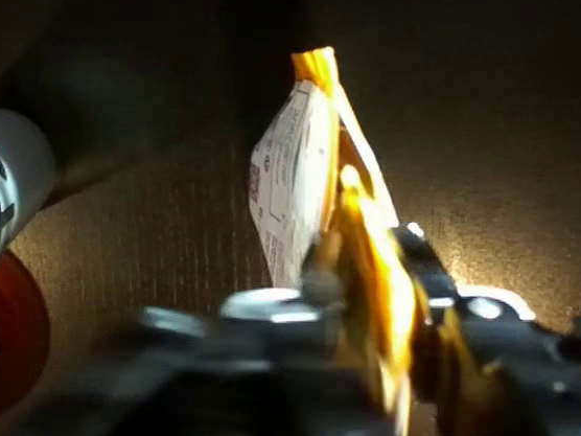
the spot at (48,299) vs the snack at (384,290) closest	the snack at (384,290)
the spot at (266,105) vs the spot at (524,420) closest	the spot at (524,420)
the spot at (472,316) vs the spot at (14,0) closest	the spot at (472,316)
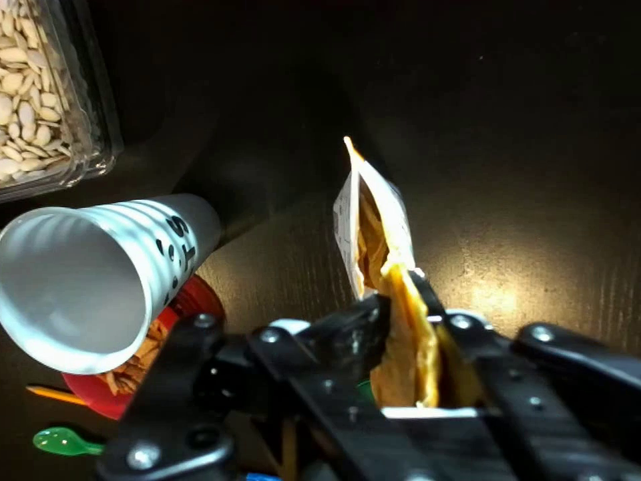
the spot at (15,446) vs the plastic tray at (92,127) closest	the plastic tray at (92,127)
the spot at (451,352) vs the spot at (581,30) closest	the spot at (451,352)
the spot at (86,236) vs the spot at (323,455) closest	the spot at (323,455)
